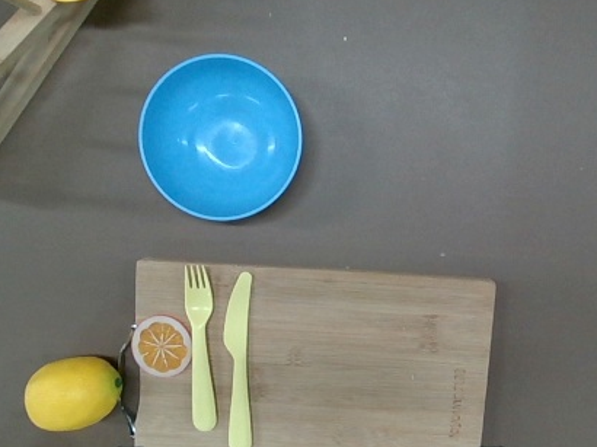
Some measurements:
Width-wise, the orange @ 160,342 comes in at 5.5 cm.
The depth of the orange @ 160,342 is 52.3 cm.
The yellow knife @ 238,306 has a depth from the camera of 51.9 cm.
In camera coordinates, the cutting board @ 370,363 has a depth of 52.5 cm.
